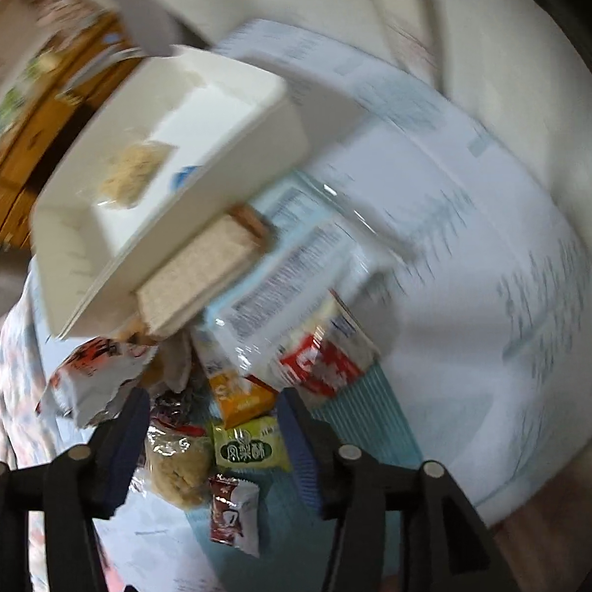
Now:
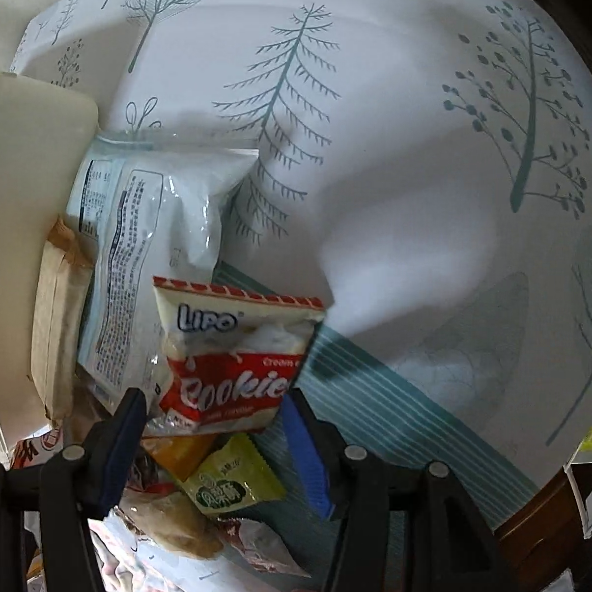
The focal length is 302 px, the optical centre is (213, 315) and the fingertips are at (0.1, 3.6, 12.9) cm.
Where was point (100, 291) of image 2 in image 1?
[264, 273]
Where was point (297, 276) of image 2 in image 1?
[380, 332]
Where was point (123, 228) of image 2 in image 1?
[308, 249]
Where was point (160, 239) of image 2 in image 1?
[331, 273]
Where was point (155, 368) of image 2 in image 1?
[283, 337]
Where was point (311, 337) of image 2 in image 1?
[370, 365]
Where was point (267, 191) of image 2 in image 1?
[388, 281]
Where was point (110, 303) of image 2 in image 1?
[268, 285]
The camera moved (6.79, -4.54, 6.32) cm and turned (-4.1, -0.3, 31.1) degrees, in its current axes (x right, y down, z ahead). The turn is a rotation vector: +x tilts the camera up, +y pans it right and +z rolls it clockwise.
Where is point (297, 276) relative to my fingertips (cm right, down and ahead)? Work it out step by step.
Same point in image 1: (380, 332)
Lens distortion: too large to triangulate
Depth by eye ≈ 12.4 cm
Right of the camera ≈ 3.6 cm
Down from the camera ≈ -1.7 cm
From the fingertips = (right, down, depth) - fingertips = (3.6, -1.7, 12.4) - (0.1, 3.6, 12.9) = (3.5, -5.3, -0.5) cm
Between the fingers? no
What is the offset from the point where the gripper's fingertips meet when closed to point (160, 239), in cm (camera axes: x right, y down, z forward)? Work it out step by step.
Same point in image 1: (331, 273)
Lens distortion: small
With the camera's turn undone = (331, 273) rotated by (4.1, 0.3, -31.1) degrees = (290, 195)
Parallax in x = 290 - 160 = 130 px
Pixels from centre = 290 - 213 = 77 px
Depth = (focal length * move right - pixels from centre * move ahead) / parallax = (302 * 6.79 - 77 * 6.32) / 130 = (2050.58 - 486.64) / 130 = 1563.94 / 130 = 12.0 cm
Right of the camera = (x - centre x) * depth / focal length = (160 - 213) * 12.0 / 302 = -2.1 cm
Down from the camera = (y - centre y) * depth / focal length = (239 - 315) * 12.0 / 302 = -3.0 cm
From the fingertips = (right, down, depth) - fingertips = (-2.1, -3.0, 12.0) - (0.1, 3.6, 12.9) = (-2.2, -6.6, -0.9) cm
Between the fingers? no
